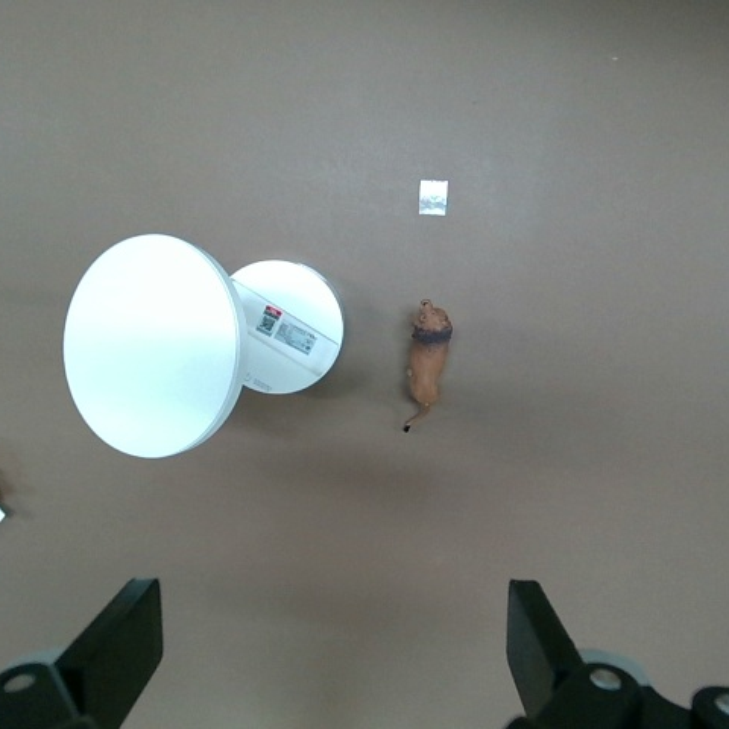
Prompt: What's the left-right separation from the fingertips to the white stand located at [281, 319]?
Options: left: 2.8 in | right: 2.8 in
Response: left: 2.8 in

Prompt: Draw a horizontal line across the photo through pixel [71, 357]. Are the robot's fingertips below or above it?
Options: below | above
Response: below

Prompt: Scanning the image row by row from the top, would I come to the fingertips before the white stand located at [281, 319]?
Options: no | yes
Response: no

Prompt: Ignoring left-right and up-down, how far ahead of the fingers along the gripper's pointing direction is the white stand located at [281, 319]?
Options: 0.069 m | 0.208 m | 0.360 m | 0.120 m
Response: 0.360 m

